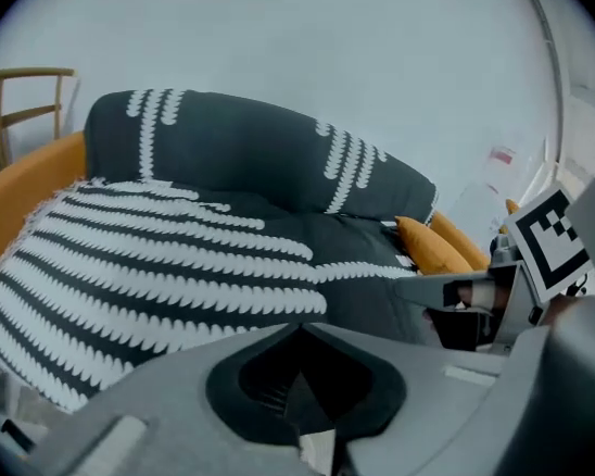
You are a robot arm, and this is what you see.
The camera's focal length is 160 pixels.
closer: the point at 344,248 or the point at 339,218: the point at 344,248
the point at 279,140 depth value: 0.397 m
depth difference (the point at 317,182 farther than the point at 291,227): 0.076 m
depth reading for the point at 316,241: 0.386 m
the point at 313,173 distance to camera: 0.460 m
